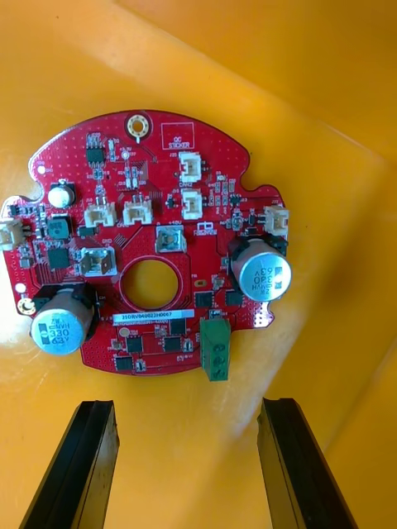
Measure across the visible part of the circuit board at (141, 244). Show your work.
Physical span ≈ 9.0 cm
Endpoints: (127, 374), (157, 111)
Apparent span = √((157 − 127)² + (374 − 111)²) = 265 px
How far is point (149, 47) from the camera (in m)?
0.103
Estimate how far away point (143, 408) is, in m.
0.126
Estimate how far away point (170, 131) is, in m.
0.094
